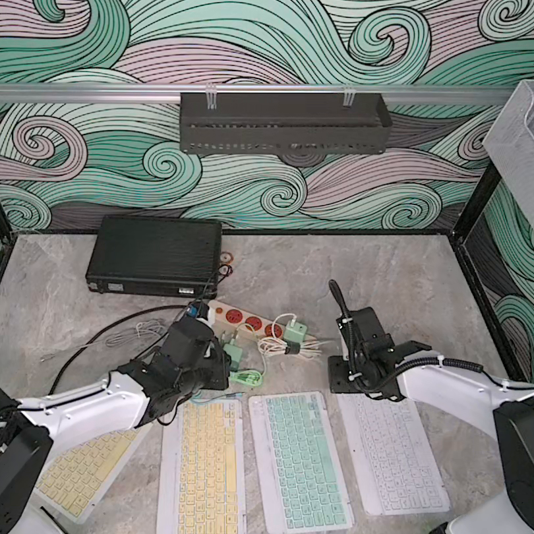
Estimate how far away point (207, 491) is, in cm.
82.6
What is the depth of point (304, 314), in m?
1.078
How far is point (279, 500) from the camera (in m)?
0.819
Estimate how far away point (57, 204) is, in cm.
121.3
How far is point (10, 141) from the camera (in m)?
1.078
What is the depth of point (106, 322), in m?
1.057
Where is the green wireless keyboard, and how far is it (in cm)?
(304, 486), 83.2 cm
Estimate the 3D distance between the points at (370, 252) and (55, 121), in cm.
80.2
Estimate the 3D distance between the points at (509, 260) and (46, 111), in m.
1.080
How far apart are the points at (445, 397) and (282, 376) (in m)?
0.423
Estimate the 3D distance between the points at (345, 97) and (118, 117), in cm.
47.4
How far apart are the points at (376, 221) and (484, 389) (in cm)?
78.6
